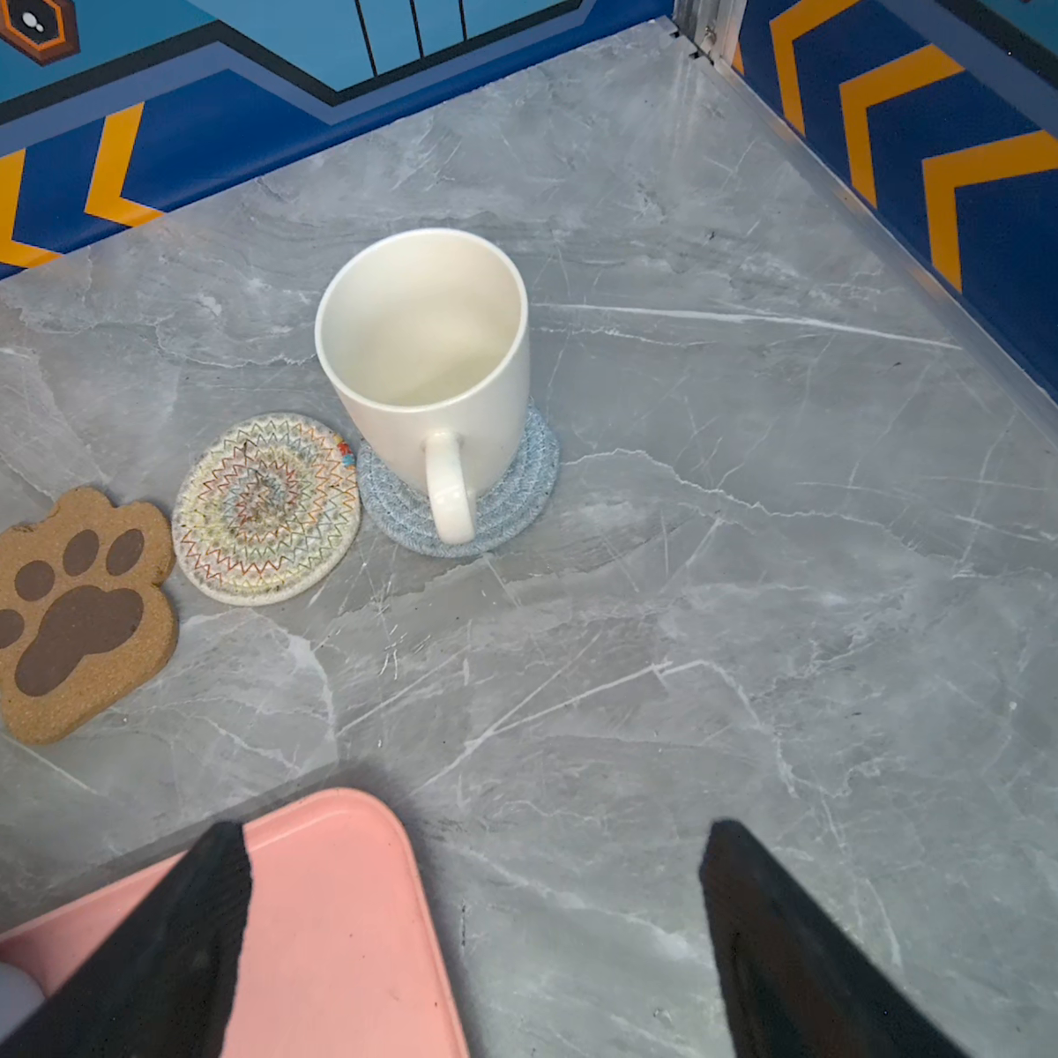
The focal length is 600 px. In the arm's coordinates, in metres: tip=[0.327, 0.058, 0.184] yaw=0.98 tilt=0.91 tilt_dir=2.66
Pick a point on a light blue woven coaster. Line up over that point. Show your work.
Light blue woven coaster: pixel (513, 501)
Where the gripper would land: (536, 821)
Offset right in the picture ≈ -0.005 m
Offset up in the picture ≈ 0.138 m
Picture right, in the arm's axes = (cos(yaw), sin(yaw)) = (cos(0.98), sin(0.98)) = (0.557, 0.830)
Picture up, in the arm's axes = (-sin(yaw), cos(yaw)) = (-0.830, 0.557)
Move = offset right * picture right + offset up * picture up = -0.005 * (0.557, 0.830) + 0.138 * (-0.830, 0.557) = (-0.117, 0.073) m
Goal = tip + move = (0.327, 0.058) + (-0.117, 0.073) = (0.210, 0.131) m
Length of the move = sqrt((-0.117)^2 + 0.073^2) = 0.138 m
Already lined up (within 0.02 m)? 0.138 >= 0.02, so no
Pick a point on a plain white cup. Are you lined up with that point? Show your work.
Plain white cup: pixel (425, 302)
Where the gripper would land: (536, 821)
Offset right in the picture ≈ -0.036 m
Offset up in the picture ≈ 0.195 m
Picture right, in the arm's axes = (cos(yaw), sin(yaw)) = (cos(0.98), sin(0.98)) = (0.557, 0.830)
Picture up, in the arm's axes = (-sin(yaw), cos(yaw)) = (-0.830, 0.557)
Move = offset right * picture right + offset up * picture up = -0.036 * (0.557, 0.830) + 0.195 * (-0.830, 0.557) = (-0.182, 0.079) m
Goal = tip + move = (0.327, 0.058) + (-0.182, 0.079) = (0.145, 0.137) m
Length of the move = sqrt((-0.182)^2 + 0.079^2) = 0.198 m
Lined up (within 0.02 m)? 0.198 >= 0.02, so no
